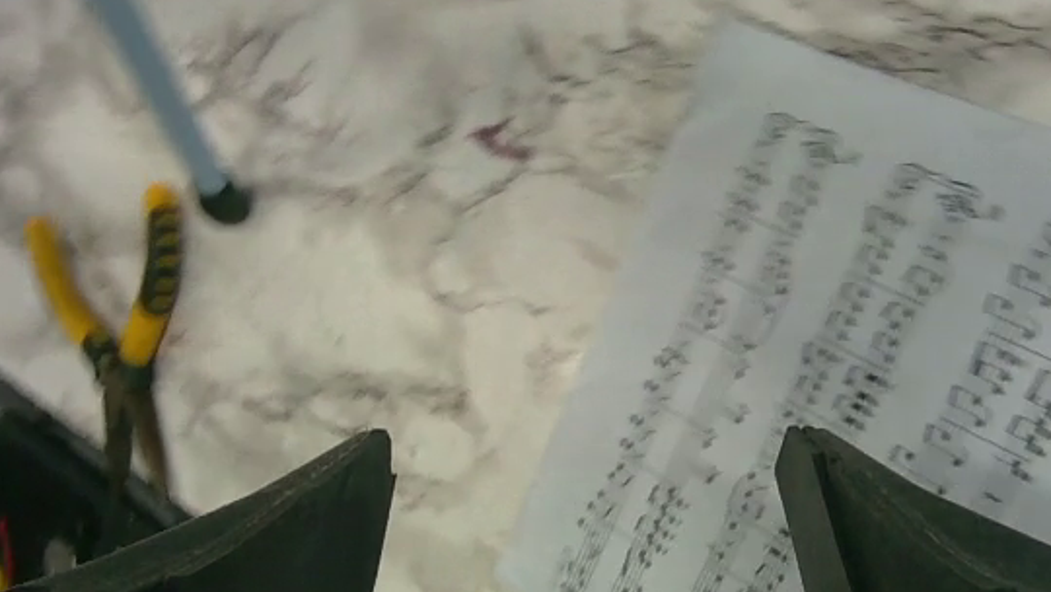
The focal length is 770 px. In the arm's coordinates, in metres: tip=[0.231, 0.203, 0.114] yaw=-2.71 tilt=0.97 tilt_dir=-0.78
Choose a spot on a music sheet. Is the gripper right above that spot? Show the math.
Music sheet: pixel (962, 287)
Where the gripper would land: (749, 415)
Error right in the image ≈ 0.061 m
Error up in the image ≈ 0.036 m
Image right, in the arm's axes = (cos(yaw), sin(yaw)) = (cos(-2.71), sin(-2.71)) = (-0.908, -0.418)
Image up, in the arm's axes = (-sin(yaw), cos(yaw)) = (0.418, -0.908)
Move = error right × image right + error up × image up = 0.061 × (-0.908, -0.418) + 0.036 × (0.418, -0.908) = (-0.040, -0.058) m
New position = tip + move = (0.231, 0.203) + (-0.040, -0.058) = (0.191, 0.145) m
Length of the move = √((-0.040)² + (-0.058)²) = 0.070 m
Lined up (within 0.02 m)? 0.070 ≥ 0.02, so no
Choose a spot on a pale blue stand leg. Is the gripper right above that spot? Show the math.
Pale blue stand leg: pixel (154, 86)
Where the gripper would land: (749, 415)
Error right in the image ≈ -0.177 m
Error up in the image ≈ 0.111 m
Image right, in the arm's axes = (cos(yaw), sin(yaw)) = (cos(-2.71), sin(-2.71)) = (-0.908, -0.418)
Image up, in the arm's axes = (-sin(yaw), cos(yaw)) = (0.418, -0.908)
Move = error right × image right + error up × image up = -0.177 × (-0.908, -0.418) + 0.111 × (0.418, -0.908) = (0.207, -0.027) m
New position = tip + move = (0.231, 0.203) + (0.207, -0.027) = (0.438, 0.176) m
Length of the move = √(0.207² + (-0.027)²) = 0.209 m
Lined up (within 0.02 m)? 0.209 ≥ 0.02, so no
